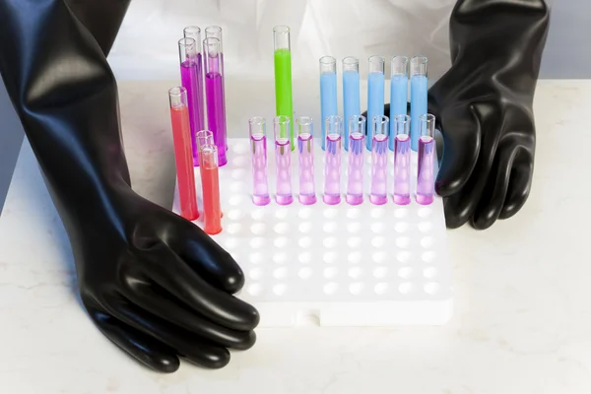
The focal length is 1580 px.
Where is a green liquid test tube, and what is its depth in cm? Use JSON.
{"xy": [283, 76], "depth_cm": 133.2}
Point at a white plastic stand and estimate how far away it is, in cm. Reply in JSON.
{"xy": [333, 251], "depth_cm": 125.0}
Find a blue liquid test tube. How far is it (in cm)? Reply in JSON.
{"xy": [418, 97], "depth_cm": 135.5}
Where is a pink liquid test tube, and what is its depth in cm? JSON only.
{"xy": [216, 95], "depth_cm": 132.6}
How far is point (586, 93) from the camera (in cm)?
149.7
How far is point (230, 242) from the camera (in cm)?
125.9
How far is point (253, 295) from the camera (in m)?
1.214
